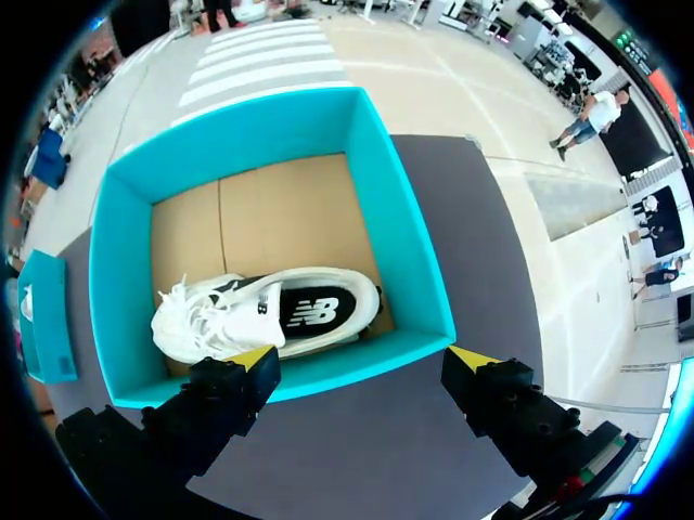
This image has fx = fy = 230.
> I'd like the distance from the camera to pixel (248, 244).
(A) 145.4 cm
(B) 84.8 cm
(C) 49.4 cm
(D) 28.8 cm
(D) 28.8 cm
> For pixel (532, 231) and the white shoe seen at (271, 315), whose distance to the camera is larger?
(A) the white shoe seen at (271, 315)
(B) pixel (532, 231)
(B) pixel (532, 231)
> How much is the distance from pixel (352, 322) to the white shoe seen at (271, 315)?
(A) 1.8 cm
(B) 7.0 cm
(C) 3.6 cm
(B) 7.0 cm
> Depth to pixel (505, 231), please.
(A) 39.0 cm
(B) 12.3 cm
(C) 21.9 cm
(A) 39.0 cm
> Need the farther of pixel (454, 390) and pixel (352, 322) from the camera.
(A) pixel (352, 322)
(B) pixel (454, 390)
(A) pixel (352, 322)
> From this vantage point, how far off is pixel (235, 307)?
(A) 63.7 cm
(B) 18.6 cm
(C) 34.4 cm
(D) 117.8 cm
(B) 18.6 cm
